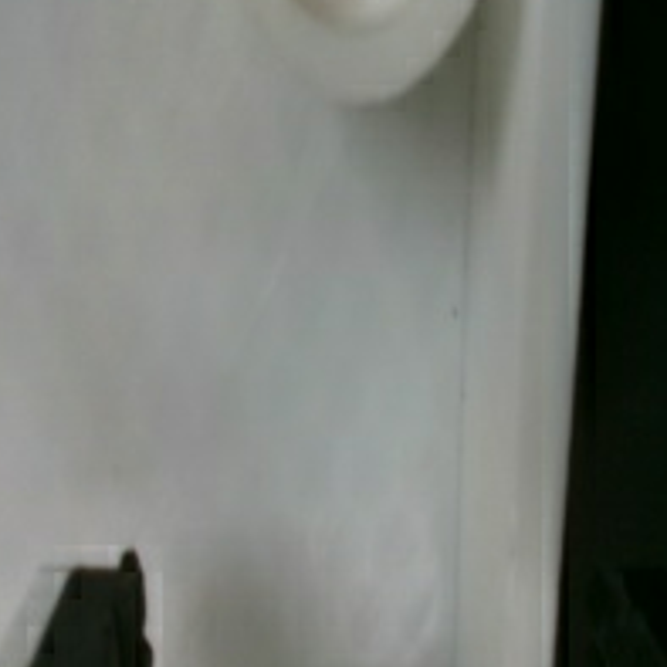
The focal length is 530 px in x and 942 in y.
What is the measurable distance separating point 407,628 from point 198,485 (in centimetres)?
4.6

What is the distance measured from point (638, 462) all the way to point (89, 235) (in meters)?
0.105

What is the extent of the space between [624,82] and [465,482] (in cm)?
4.6

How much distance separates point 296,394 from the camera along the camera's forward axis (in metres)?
0.101

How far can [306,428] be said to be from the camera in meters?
0.102

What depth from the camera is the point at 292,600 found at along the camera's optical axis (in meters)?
0.110

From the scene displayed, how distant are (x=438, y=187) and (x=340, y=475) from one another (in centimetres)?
3.6

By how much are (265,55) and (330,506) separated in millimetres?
50

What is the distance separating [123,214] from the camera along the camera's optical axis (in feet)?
0.307

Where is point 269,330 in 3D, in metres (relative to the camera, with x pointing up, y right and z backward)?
(0.000, -0.012, -0.098)

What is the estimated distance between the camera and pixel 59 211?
0.094 meters

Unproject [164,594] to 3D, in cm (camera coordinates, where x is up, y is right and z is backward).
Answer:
(-3.0, -3.5, -11.0)

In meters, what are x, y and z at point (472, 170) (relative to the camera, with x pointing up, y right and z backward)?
(0.016, 0.024, -0.092)

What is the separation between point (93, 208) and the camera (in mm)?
93

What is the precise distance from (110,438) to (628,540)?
9.9cm

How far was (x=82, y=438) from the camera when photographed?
0.103 m

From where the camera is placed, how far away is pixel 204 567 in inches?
4.28

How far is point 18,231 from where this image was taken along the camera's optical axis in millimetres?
94
